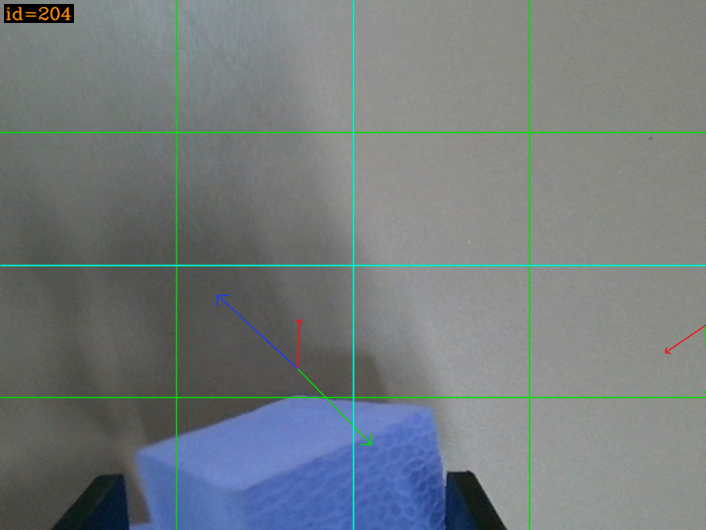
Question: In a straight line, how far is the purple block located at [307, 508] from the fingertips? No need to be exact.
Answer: 0.04 metres

